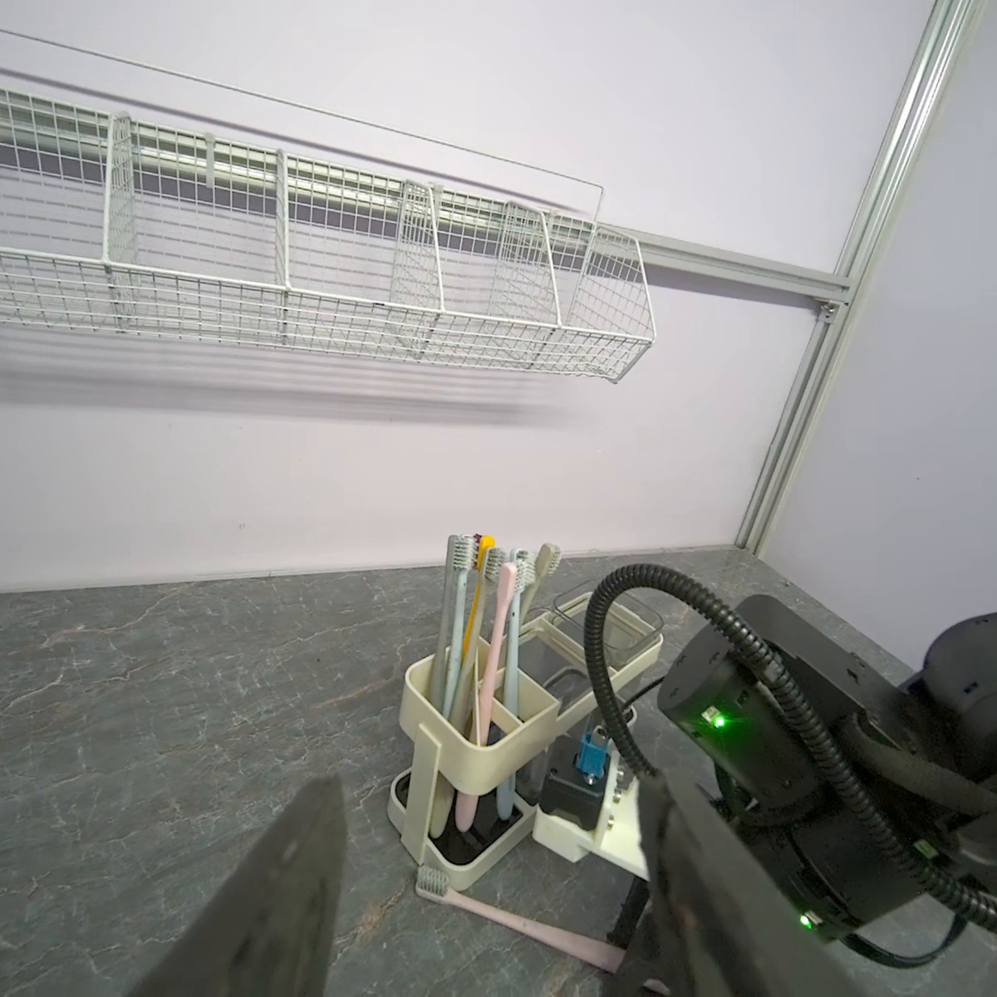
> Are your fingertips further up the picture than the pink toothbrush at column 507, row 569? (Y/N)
N.
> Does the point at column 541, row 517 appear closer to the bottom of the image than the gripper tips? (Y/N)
N.
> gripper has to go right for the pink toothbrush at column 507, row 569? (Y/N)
Y
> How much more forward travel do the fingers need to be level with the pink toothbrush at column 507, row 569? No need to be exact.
Depth-wise, along the approach, the pink toothbrush at column 507, row 569 lies in front of the fingers by 0.21 m.
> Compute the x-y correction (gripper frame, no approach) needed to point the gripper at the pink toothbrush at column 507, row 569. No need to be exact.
In the end effector's frame, pointing the fingers straight at the pink toothbrush at column 507, row 569 calls for a shift of 0.01 m to the right and 0.10 m down.
